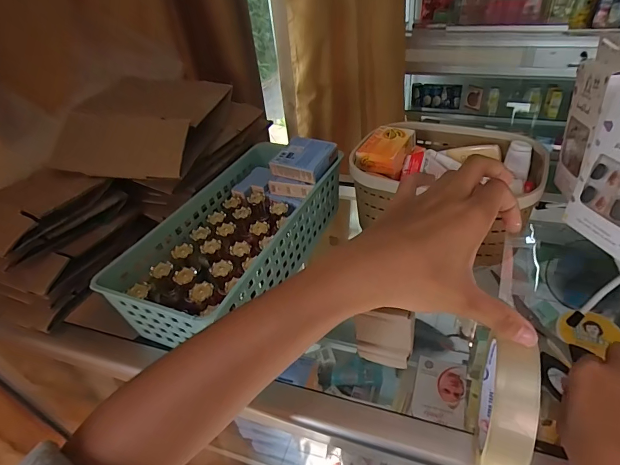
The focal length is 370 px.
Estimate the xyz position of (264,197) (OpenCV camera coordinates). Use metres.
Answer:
(-0.056, -0.045, 0.473)

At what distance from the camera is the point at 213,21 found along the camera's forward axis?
0.649 m

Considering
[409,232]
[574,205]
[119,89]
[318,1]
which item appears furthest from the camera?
[318,1]

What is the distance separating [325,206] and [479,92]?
1.419 metres

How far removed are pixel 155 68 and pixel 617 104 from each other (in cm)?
65.4

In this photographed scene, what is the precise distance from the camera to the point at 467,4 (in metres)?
1.666

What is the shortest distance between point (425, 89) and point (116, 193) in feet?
4.960

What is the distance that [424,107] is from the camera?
169.7 cm

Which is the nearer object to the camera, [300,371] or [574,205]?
[574,205]

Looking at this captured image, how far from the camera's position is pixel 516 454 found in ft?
0.680

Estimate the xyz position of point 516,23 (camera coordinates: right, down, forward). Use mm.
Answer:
(861, -872, 1469)

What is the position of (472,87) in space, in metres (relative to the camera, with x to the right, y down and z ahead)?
(0.716, -0.638, 1.562)

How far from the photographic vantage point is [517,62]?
1.406 meters

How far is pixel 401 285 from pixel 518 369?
99 mm

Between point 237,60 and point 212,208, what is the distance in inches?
14.06

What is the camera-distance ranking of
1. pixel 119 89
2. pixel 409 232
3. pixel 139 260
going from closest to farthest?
1. pixel 409 232
2. pixel 139 260
3. pixel 119 89

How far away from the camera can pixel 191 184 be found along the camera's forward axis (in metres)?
0.478

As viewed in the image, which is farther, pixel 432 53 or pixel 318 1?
pixel 432 53

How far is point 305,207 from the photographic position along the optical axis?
41.8 centimetres

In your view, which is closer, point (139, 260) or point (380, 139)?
point (139, 260)

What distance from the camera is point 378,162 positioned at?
0.437 m

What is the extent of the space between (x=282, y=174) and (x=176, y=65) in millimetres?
357

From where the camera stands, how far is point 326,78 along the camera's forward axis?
1.044 meters
